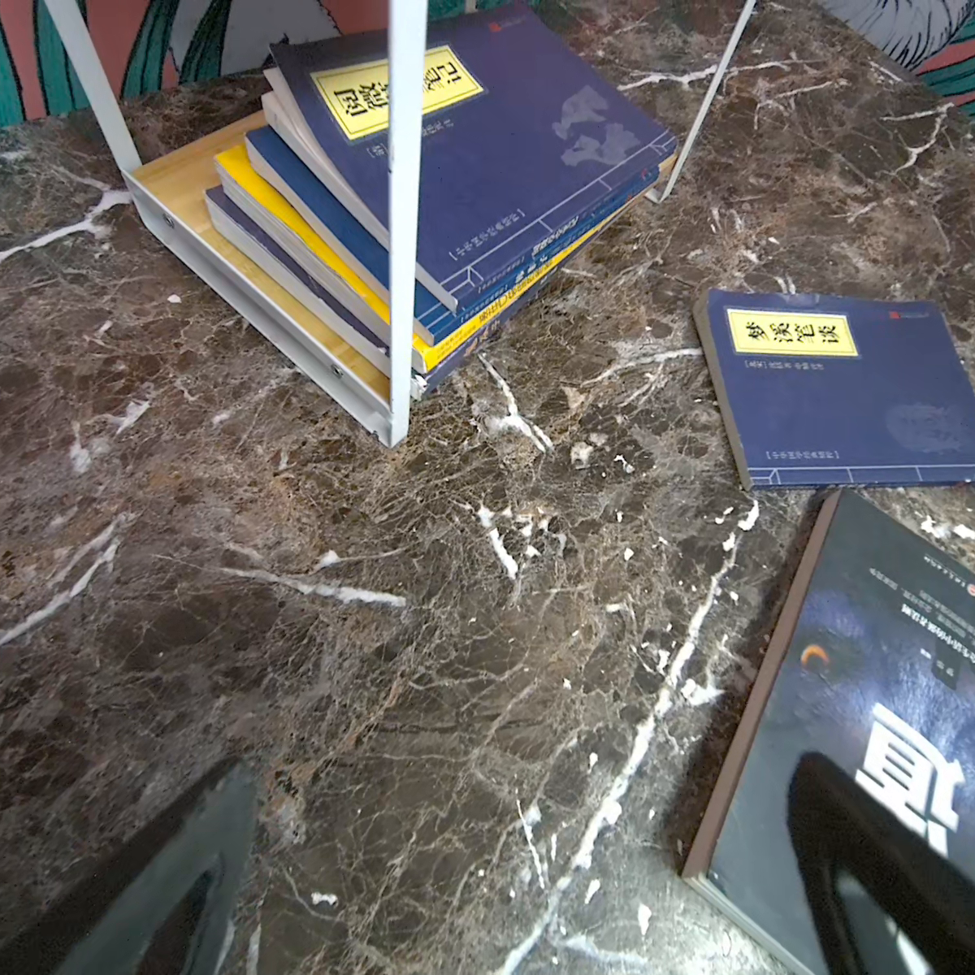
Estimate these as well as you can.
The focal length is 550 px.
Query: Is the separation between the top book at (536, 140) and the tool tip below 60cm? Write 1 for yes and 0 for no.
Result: 1
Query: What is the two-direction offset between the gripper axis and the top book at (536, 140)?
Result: right 1.4cm; up 10.4cm
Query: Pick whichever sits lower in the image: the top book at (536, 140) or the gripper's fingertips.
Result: the gripper's fingertips
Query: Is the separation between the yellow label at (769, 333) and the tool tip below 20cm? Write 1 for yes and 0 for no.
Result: 0
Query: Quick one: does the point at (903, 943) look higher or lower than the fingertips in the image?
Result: lower
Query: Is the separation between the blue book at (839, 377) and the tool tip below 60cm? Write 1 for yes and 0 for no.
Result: 1
